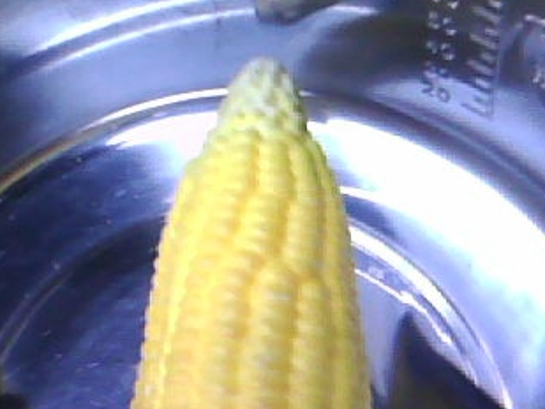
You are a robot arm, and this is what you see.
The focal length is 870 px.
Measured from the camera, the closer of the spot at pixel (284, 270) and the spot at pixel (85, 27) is the spot at pixel (284, 270).
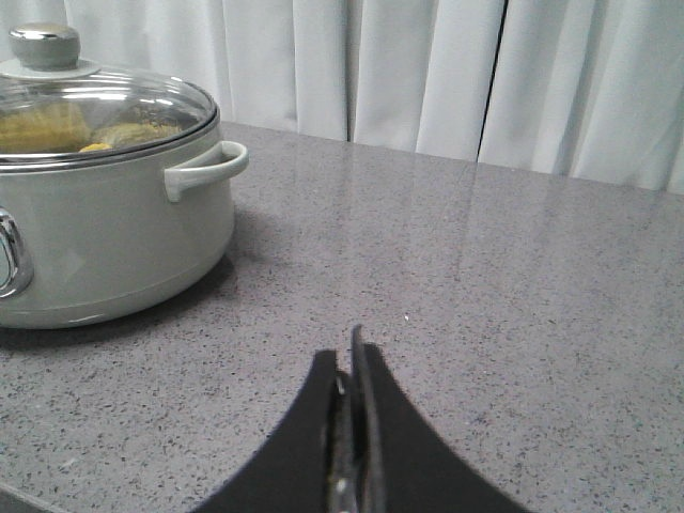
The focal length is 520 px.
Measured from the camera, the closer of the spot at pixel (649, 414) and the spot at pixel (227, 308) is the spot at pixel (649, 414).
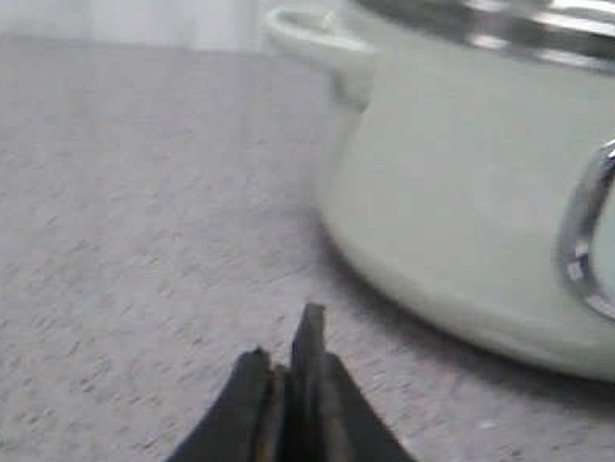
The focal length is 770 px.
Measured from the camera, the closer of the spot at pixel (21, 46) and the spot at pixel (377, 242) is the spot at pixel (377, 242).
